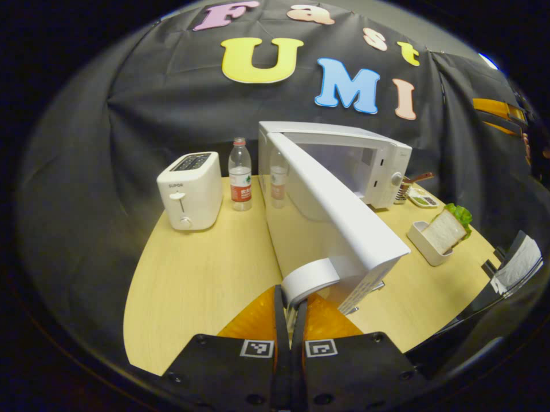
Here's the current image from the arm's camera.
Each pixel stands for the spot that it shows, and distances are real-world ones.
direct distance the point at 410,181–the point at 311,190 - 651 millimetres
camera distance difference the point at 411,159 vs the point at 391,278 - 553 millimetres
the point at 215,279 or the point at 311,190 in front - the point at 311,190
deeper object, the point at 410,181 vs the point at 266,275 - the point at 410,181
